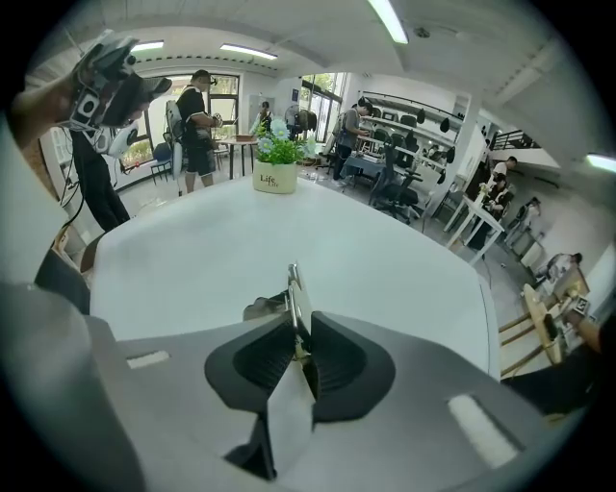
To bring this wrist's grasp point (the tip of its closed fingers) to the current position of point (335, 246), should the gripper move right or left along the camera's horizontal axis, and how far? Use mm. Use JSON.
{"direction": "right", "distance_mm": 63}

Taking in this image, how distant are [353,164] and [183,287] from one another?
100.14 inches

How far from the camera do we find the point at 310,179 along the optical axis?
2.824 meters

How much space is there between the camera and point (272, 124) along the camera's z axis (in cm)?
27.3

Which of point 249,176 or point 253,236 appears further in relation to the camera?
point 249,176

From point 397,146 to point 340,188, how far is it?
1.376 metres

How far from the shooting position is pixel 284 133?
0.258 m

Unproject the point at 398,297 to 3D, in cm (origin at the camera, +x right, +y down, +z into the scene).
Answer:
(14.4, 8.4, 19.0)

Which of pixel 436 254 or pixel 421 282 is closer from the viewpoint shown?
pixel 421 282

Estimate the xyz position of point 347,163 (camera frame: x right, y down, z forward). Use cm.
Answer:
(71.9, -127.2, 215.8)

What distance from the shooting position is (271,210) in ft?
1.022

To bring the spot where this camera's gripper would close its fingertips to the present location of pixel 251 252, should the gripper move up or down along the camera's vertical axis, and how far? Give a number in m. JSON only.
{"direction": "up", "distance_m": 0.037}

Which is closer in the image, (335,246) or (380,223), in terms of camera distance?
(335,246)

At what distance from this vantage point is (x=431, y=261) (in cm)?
25.8

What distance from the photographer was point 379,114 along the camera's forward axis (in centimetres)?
203.9

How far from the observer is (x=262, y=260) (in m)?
0.210

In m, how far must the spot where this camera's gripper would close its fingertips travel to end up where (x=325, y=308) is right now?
0.077

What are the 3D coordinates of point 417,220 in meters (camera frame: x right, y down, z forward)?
(1.996, -0.377, 2.182)

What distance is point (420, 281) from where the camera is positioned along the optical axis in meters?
0.217

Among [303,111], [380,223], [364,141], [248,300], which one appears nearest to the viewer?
[248,300]

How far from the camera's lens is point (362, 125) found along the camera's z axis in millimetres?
2433

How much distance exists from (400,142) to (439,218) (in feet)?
5.843

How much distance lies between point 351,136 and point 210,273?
284.9cm

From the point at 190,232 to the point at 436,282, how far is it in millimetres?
474

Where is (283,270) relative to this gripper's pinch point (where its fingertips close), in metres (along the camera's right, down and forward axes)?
(-0.022, -0.013, 0.096)

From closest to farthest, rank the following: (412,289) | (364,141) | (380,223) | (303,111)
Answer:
(412,289) → (380,223) → (364,141) → (303,111)

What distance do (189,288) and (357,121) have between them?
2892 mm
